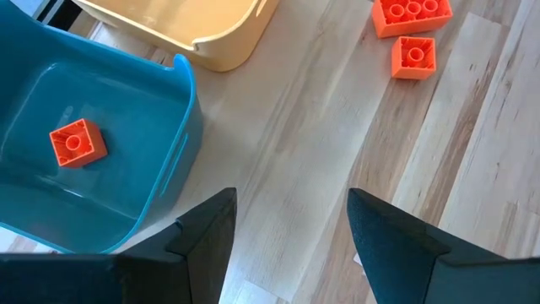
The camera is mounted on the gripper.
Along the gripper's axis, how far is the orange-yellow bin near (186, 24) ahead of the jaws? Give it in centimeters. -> 21.0 cm
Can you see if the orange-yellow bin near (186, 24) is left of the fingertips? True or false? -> True
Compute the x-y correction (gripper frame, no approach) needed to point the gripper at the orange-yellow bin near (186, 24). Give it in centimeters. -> Left by 9.8 cm / up by 8.5 cm
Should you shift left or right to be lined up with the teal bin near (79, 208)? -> Left
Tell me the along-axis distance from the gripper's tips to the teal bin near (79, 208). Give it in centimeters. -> 11.1 cm
